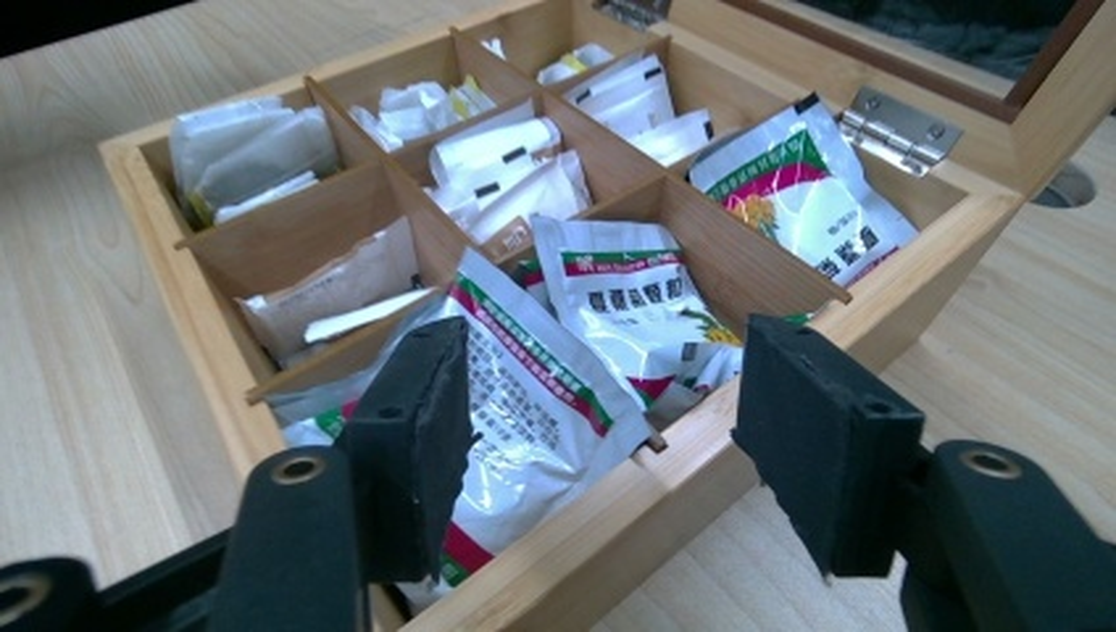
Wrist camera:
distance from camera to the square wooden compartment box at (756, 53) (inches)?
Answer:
9.2 inches
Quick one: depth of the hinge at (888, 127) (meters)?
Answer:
0.203 meters
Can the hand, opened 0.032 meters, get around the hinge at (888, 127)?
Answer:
yes
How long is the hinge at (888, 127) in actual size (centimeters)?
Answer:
3.5 centimeters
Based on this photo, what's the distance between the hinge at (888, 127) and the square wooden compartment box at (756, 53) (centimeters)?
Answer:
6.2 centimeters
